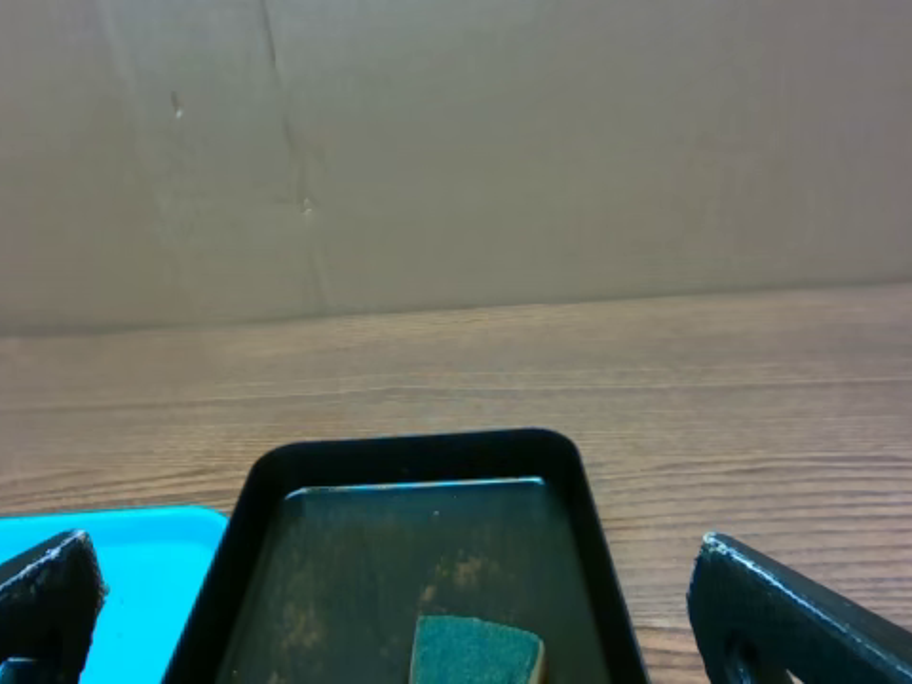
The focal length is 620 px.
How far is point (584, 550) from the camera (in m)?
0.306
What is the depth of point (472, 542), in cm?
33.6
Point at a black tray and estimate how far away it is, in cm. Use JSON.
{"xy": [390, 531], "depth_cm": 35.3}
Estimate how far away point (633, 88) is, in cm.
51.9
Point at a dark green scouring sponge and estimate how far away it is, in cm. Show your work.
Position in the image: (470, 652)
Edges: (415, 649), (542, 649)
Apparent size = 542 - 415 = 127 px
Physical size: about 5.1 cm
Distance from the camera = focal length * physical size / apparent size = 620 * 5.1 / 127 = 24.9 cm
